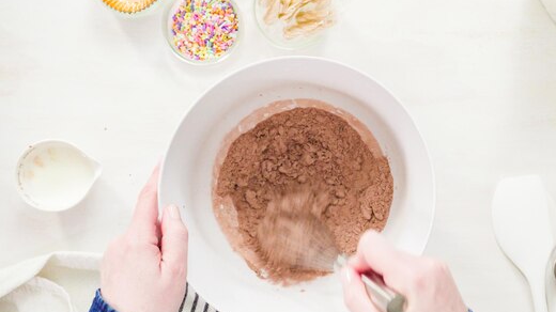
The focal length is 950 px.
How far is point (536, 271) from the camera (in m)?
0.965
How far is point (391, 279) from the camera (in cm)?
80.7
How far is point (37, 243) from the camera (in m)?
1.000
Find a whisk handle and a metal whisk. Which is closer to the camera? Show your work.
Whisk handle: pixel (379, 292), depth ≈ 79.2 cm
Metal whisk: pixel (314, 246), depth ≈ 93.4 cm
Comparison: 79.2 < 93.4
Closer to the camera: whisk handle
